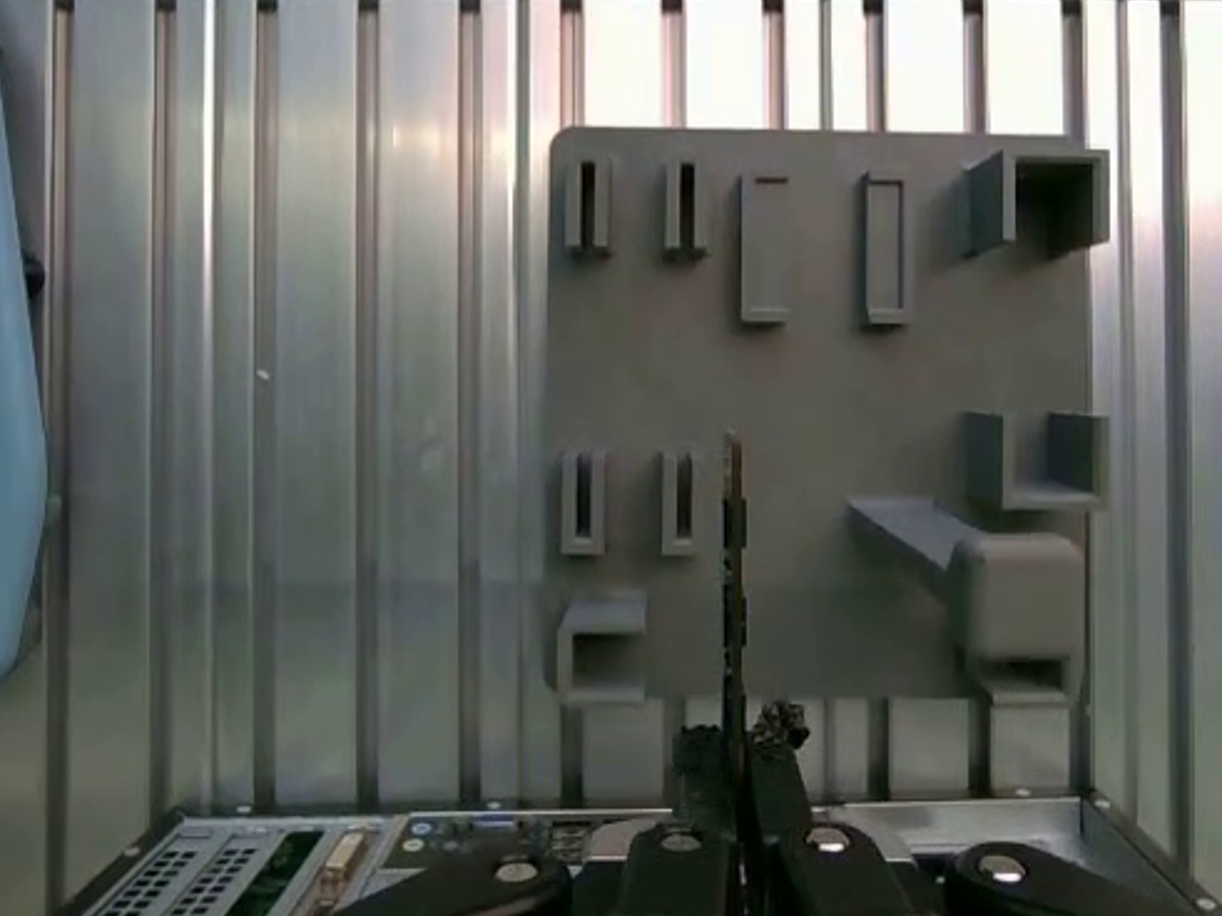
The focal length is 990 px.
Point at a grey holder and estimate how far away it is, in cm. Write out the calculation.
Location: (1051, 469)
Endpoints: (966, 462), (1103, 462)
Span in pixels = 1103 - 966 = 137 px
True span ≈ 4.7 cm
Depth = focal length × true span / span in pixels = 990 × 4.7 / 137 = 34.0 cm
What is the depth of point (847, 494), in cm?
37.6
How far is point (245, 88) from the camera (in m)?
0.38
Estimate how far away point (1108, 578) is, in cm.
38.4
